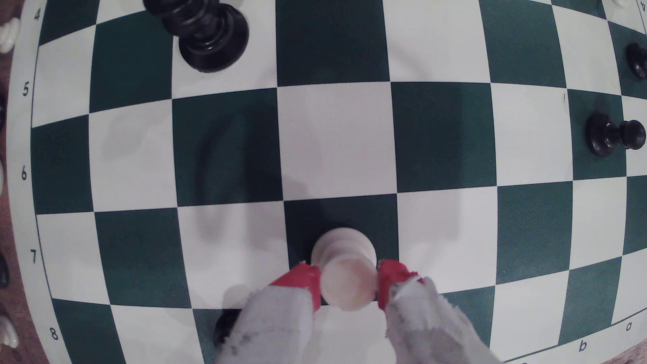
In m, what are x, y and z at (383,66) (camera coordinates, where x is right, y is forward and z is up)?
(0.014, 0.130, 0.041)

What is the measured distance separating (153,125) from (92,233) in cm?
4.8

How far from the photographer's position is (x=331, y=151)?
0.432ft

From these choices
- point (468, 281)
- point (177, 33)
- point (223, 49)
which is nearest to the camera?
point (177, 33)

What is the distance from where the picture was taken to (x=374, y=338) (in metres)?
0.138

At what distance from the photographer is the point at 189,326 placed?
0.439ft

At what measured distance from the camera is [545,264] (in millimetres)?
140

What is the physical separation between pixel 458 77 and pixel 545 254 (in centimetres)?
7.4

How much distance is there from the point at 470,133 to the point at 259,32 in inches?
3.10

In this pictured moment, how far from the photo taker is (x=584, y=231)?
0.141 metres

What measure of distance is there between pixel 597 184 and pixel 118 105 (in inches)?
7.37

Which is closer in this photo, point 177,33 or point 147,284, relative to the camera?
point 177,33

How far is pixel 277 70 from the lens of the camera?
12.8cm

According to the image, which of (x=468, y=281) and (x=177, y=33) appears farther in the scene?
(x=468, y=281)

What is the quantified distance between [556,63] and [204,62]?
0.129 m

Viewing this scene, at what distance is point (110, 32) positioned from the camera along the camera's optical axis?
12.2cm

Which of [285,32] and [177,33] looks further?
[285,32]

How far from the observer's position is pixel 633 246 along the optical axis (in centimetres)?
14.4

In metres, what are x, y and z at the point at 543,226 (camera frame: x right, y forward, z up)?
(0.076, 0.139, -0.013)

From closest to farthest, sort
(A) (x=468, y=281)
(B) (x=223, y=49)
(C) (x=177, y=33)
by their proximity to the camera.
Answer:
(C) (x=177, y=33)
(B) (x=223, y=49)
(A) (x=468, y=281)

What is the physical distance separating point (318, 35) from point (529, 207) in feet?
0.314

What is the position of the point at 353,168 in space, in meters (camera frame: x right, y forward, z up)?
(0.004, 0.133, 0.007)

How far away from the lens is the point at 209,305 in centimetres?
13.4
